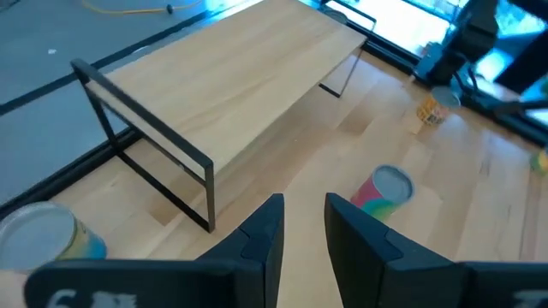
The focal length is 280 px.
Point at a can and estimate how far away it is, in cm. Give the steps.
Position in the image: (387, 191)
Endpoints: (368, 179), (400, 204)
Apparent size = √((400 - 368)² + (204 - 179)²) = 41 px
Real size ≈ 5.5 cm
Distance = focal length · real size / apparent size = 280 · 5.5 / 41 = 37.6 cm
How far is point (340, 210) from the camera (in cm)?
8.8
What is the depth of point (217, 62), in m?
0.381
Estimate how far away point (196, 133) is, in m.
0.307
